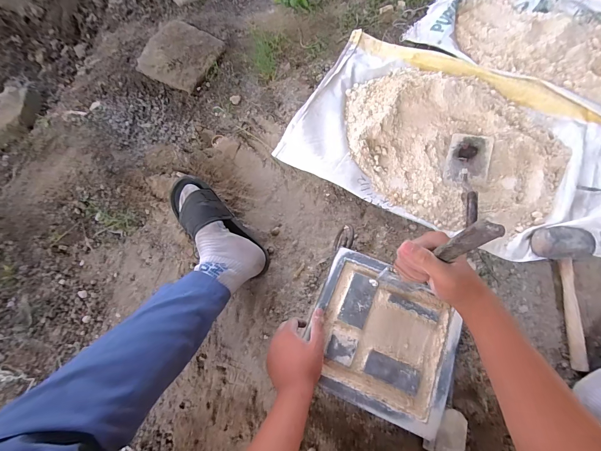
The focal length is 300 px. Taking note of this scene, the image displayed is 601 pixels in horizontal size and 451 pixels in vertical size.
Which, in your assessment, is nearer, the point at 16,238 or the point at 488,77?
the point at 16,238

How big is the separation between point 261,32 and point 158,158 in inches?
19.52

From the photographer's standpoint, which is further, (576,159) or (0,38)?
(0,38)

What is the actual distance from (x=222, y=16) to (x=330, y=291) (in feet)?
3.057

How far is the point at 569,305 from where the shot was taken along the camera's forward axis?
2.063 ft

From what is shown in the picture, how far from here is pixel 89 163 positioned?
78.4 centimetres

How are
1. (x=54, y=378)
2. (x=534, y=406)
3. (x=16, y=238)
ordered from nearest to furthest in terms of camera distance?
(x=534, y=406)
(x=54, y=378)
(x=16, y=238)

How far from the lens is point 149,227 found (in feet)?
2.457

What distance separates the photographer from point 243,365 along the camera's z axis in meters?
0.634

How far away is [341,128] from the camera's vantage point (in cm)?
78.2

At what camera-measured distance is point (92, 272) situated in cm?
71.0

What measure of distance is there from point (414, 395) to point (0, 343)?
829 millimetres

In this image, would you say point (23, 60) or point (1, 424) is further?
point (23, 60)

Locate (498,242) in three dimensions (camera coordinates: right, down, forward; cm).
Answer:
(46.6, 3.9, 70.1)

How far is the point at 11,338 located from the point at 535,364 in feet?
3.062

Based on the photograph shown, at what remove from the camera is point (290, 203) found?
76.3 centimetres

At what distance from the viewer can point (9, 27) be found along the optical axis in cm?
132.7

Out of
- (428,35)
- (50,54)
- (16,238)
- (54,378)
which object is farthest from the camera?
(50,54)

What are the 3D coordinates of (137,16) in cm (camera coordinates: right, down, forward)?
(-57.2, -73.2, 104.7)

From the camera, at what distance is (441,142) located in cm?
78.4

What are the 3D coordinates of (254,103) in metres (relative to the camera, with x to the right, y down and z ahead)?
(-0.134, -0.355, 0.867)

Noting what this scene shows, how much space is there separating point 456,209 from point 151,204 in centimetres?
75.9

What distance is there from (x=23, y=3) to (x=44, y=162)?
1.015 metres
